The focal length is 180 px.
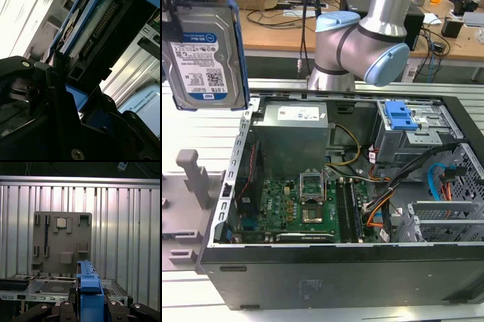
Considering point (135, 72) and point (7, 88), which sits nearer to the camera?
point (7, 88)

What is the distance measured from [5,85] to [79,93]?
4.8 centimetres

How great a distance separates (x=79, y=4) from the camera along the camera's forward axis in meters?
0.174

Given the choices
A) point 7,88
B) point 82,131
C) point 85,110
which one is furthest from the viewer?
point 85,110

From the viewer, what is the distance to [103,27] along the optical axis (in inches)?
4.34

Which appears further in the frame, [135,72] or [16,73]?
[135,72]

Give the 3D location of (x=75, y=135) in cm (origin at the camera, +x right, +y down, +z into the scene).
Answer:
(-0.2, 2.3, 7.3)

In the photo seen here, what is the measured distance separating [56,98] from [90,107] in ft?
0.155

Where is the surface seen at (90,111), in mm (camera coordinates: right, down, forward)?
(7, 22, 128)

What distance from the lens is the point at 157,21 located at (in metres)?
0.444

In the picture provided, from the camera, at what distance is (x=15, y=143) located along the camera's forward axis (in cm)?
6.3

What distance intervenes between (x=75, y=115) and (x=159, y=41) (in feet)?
0.895

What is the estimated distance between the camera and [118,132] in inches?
3.63

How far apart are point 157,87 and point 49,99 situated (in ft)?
1.660

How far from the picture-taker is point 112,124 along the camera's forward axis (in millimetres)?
97

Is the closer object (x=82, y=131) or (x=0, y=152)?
(x=0, y=152)

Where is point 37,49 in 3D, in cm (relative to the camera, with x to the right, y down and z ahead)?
(-11.6, -8.3, 46.7)

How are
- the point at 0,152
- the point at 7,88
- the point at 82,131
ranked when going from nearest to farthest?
the point at 0,152 < the point at 82,131 < the point at 7,88

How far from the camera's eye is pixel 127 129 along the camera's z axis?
0.321 ft

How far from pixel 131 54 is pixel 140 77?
8.5cm

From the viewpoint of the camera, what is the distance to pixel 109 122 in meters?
0.101

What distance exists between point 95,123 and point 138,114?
514mm

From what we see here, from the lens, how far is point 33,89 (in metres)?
0.108
